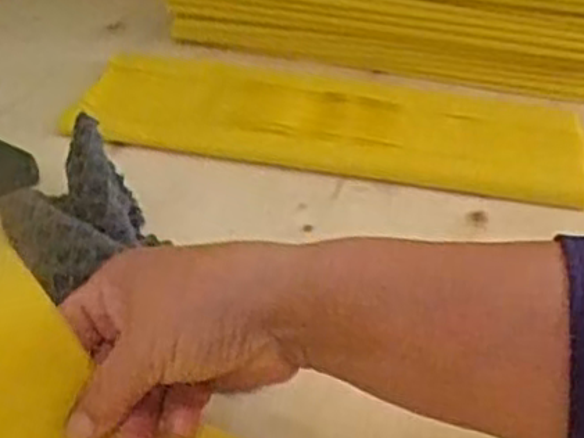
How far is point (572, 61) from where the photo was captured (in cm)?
70.2

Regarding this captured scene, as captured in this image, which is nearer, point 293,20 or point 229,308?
point 229,308

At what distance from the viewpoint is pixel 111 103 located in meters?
0.62

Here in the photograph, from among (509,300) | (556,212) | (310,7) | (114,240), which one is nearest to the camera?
(509,300)

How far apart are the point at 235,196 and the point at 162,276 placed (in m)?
0.22

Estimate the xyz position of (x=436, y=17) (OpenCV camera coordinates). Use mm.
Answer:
(120, -167, 706)

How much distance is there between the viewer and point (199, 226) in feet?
1.76

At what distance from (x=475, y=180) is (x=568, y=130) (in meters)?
0.10

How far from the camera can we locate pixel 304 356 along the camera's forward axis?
34.6 centimetres

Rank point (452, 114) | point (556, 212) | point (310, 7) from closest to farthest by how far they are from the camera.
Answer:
point (556, 212), point (452, 114), point (310, 7)

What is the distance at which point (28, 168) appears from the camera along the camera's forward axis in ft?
1.87

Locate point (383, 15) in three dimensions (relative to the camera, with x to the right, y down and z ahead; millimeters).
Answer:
(77, -170, 711)

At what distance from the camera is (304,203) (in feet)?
1.81

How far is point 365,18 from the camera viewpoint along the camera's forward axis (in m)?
0.71

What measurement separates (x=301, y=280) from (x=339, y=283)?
0.01 m

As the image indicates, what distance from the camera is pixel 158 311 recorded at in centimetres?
33.4

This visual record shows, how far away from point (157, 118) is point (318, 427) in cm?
29.0

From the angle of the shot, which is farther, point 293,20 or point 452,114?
point 293,20

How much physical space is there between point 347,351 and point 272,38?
1.501 ft

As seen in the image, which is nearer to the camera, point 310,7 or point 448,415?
point 448,415

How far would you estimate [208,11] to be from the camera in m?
0.74

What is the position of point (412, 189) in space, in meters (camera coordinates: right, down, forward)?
(0.080, -0.020, 0.574)

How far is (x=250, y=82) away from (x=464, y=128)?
17.1cm
